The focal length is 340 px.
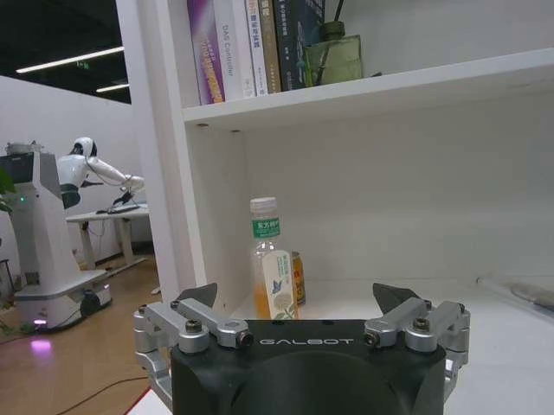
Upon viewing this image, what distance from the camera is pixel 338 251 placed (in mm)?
705

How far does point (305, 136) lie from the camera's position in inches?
27.00

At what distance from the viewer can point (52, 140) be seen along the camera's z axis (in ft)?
12.329

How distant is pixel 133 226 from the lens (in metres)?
4.534

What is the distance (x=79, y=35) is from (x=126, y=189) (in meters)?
4.460

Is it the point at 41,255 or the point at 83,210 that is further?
the point at 83,210

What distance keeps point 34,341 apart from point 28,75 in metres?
5.698

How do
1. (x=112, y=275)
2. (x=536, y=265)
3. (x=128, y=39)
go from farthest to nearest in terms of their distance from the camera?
(x=112, y=275) > (x=128, y=39) > (x=536, y=265)

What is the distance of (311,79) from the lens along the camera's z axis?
1.801 ft

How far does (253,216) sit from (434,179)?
1.187 ft

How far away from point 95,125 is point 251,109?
459.4cm

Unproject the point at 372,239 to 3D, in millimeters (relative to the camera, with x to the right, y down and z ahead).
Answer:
(191, 59, 684)

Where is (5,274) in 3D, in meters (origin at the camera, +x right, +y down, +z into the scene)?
(-2.465, 0.579, 3.053)

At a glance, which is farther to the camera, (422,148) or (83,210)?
(83,210)

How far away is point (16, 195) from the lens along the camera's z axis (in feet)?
7.645

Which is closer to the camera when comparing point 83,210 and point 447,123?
point 447,123

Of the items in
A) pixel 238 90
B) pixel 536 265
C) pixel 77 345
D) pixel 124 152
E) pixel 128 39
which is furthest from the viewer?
pixel 124 152

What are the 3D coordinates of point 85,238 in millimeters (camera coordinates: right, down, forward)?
(-1955, 279, 3430)

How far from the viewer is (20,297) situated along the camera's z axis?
93.94 inches

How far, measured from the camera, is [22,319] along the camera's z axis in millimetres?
2423

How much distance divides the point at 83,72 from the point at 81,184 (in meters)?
4.055

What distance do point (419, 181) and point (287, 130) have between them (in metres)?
0.276

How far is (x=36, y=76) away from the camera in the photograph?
603.3cm
